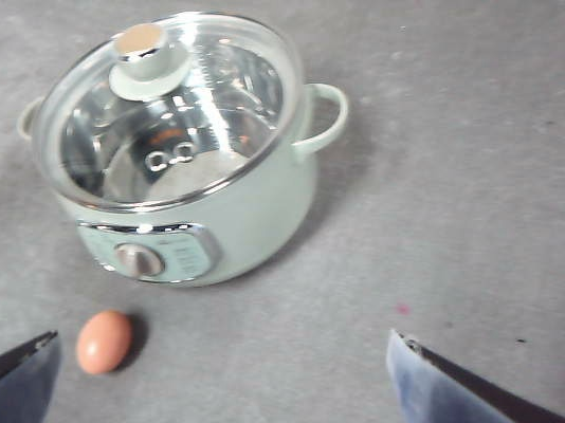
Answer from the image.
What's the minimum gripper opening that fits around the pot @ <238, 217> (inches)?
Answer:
9.7 in
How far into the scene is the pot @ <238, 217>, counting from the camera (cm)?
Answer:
37.1 cm
